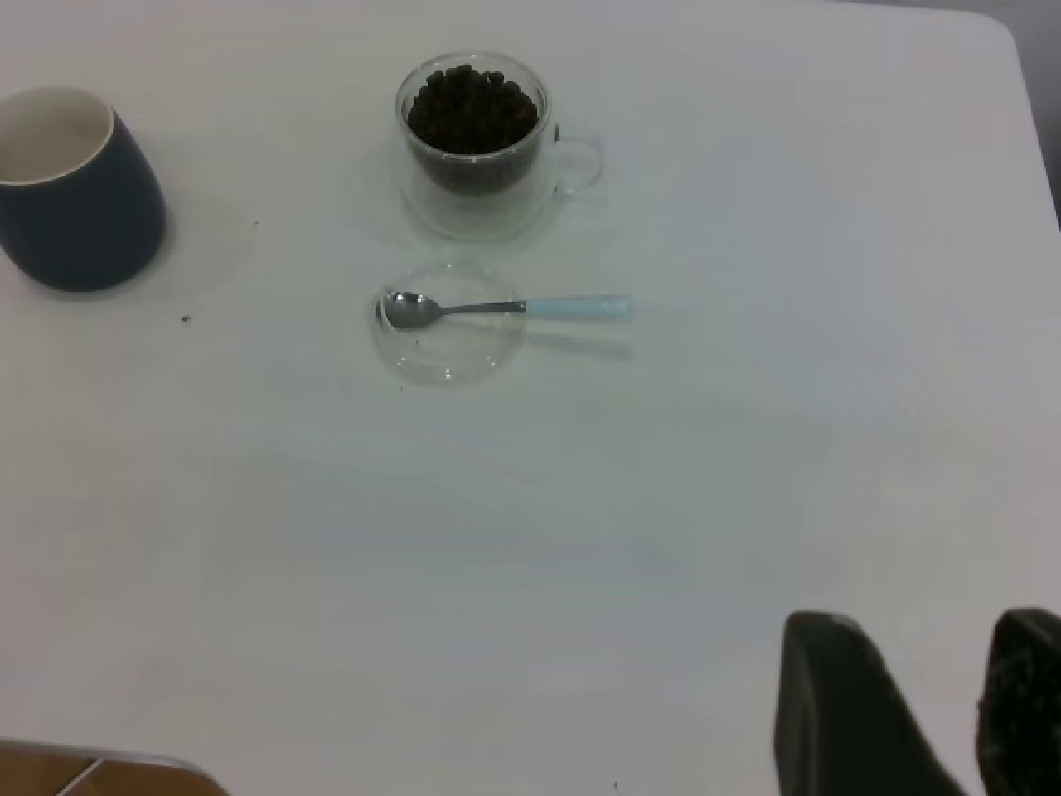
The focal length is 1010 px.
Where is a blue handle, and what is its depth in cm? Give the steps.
Location: (576, 307)
Endpoints: (526, 307), (632, 307)
Span in the image = 632 - 526 = 106 px
Physical span ~ 6.1 cm
Distance from the camera = focal length * physical span / span in the image = 1010 * 6.1 / 106 = 58.1 cm
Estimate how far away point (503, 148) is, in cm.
57.0
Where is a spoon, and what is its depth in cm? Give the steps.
Location: (410, 310)
Endpoints: (377, 310), (632, 310)
Span in the image = 632 - 377 = 255 px
Physical span ~ 14.6 cm
Distance from the camera = focal length * physical span / span in the image = 1010 * 14.6 / 255 = 57.8 cm
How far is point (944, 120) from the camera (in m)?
0.66
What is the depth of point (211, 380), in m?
0.55
